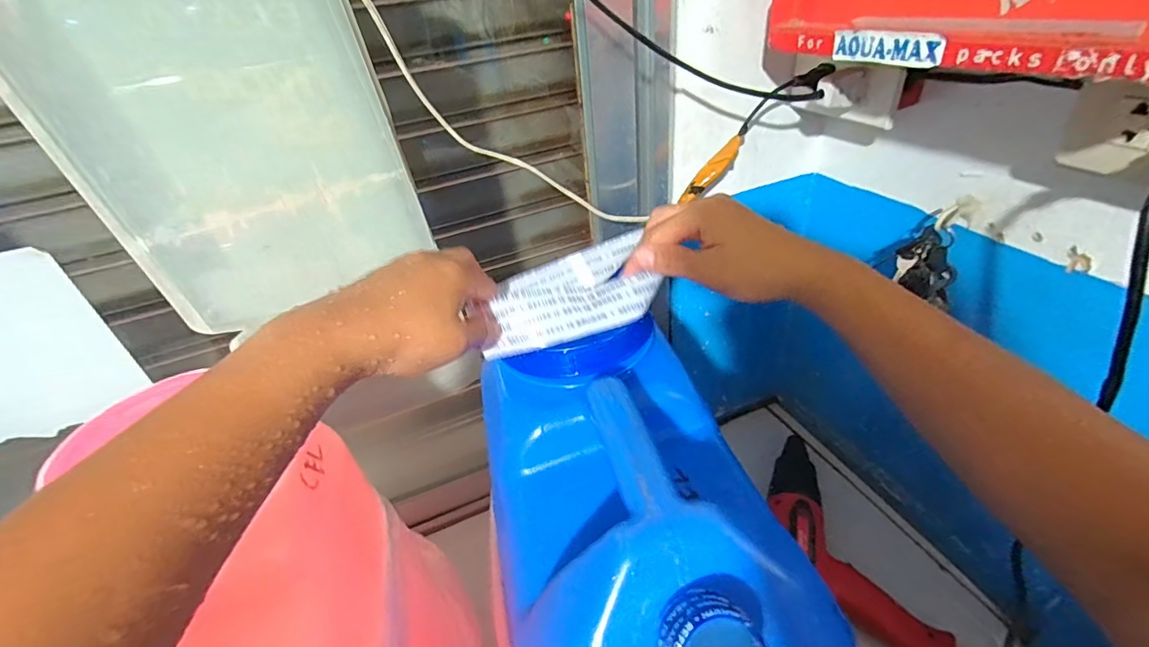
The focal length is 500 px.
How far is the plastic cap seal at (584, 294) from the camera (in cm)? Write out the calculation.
Endpoints: (484, 350), (661, 285)
Real size ~ 13.7 cm
Size in pixels = sqrt((661 - 484)**2 + (350 - 285)**2) = 189 px
Depth = focal length * real size / size in pixels = 500 * 13.7 / 189 = 36.2 cm
